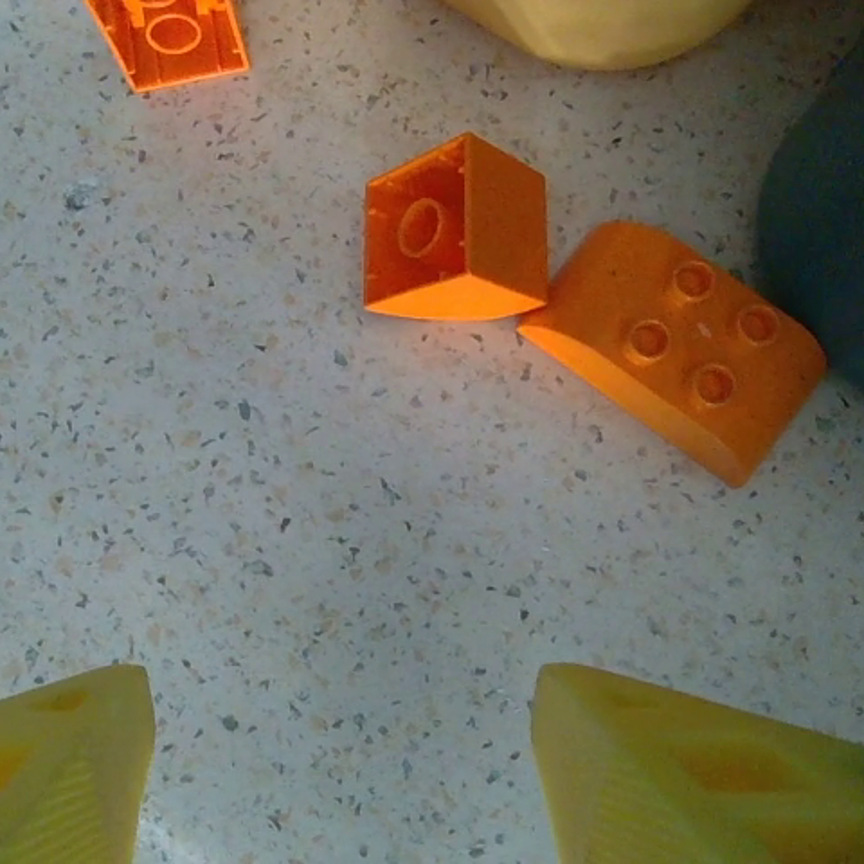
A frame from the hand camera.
Input: If you stood in front of the camera looking at it, would the paler orange block at x=645, y=319 be on your right?
Output: no
Input: To move the orange brick at x=170, y=44 onto the spot of the paler orange block at x=645, y=319 by the shortest path, which way does it go in the image, left or right?
Output: right
Input: If y grows downward from the top of the photo, does the orange brick at x=170, y=44 have a bigger y than the paler orange block at x=645, y=319?
Output: no
Input: If the picture loses rows of pixels from its top, does the paler orange block at x=645, y=319 outlast the orange brick at x=170, y=44?
Output: yes
